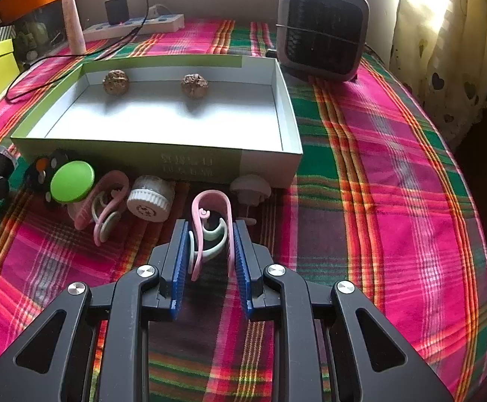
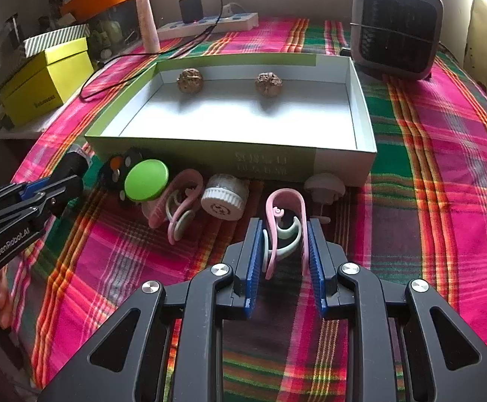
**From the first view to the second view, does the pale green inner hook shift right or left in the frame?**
Right.

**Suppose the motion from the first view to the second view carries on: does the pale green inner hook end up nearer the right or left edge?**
Right.

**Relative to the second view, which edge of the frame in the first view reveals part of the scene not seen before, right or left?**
Right.

